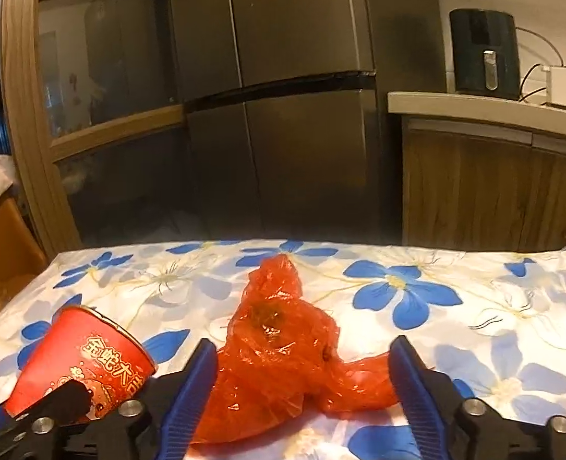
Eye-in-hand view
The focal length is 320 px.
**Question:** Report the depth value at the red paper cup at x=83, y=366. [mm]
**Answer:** Roughly 133 mm.

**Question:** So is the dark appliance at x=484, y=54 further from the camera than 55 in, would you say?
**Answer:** No

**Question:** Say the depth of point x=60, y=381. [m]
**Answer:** I'd estimate 0.121 m.

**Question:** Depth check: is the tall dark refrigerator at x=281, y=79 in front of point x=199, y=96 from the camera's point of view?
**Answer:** Yes

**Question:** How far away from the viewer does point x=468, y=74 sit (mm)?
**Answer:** Close to 764 mm.

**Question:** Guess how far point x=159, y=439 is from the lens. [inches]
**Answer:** About 2.4 in.

